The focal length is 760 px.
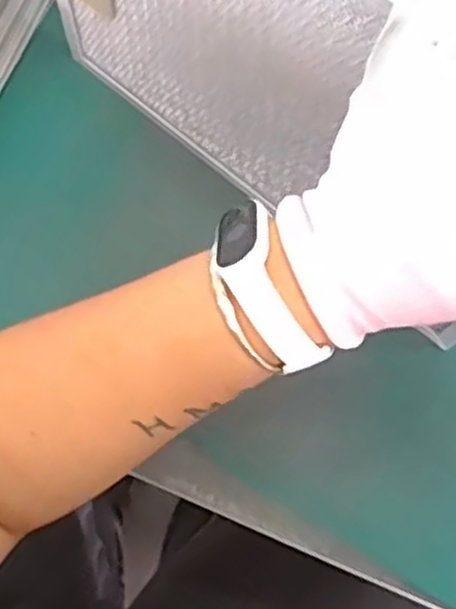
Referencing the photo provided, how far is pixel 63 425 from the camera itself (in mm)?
335

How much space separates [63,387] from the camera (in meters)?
0.33

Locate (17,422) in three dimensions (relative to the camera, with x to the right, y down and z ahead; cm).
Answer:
(-9.4, 5.2, 33.6)

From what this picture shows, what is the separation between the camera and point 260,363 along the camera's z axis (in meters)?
0.32

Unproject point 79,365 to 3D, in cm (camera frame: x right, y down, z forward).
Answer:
(-6.4, 2.6, 32.5)

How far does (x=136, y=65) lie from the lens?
49.4 cm

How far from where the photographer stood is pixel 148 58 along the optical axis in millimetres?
473

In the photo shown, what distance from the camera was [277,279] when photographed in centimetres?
30.6

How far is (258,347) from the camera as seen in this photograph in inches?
12.63

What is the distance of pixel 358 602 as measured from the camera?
0.61 m

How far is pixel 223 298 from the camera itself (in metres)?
0.31
